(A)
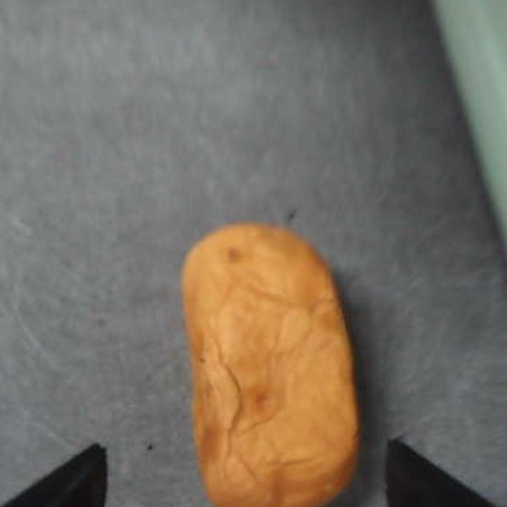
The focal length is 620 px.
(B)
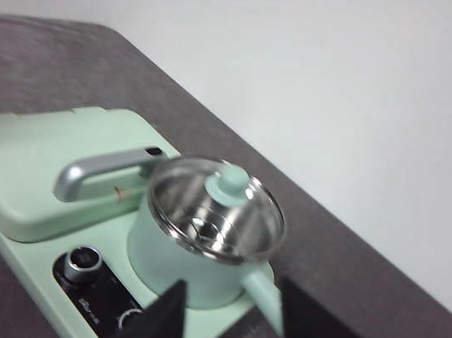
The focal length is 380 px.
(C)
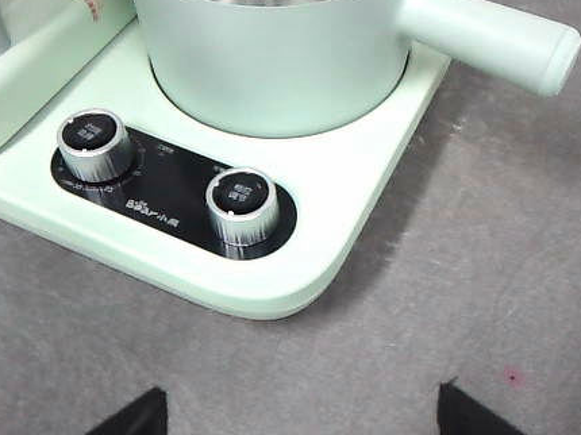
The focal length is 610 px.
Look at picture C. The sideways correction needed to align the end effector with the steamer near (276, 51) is 0.011 m left.
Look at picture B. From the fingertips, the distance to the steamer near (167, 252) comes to 0.250 m.
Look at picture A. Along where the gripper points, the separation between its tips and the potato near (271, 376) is 0.052 m.
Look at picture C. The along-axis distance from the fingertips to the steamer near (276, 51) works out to 0.191 m.
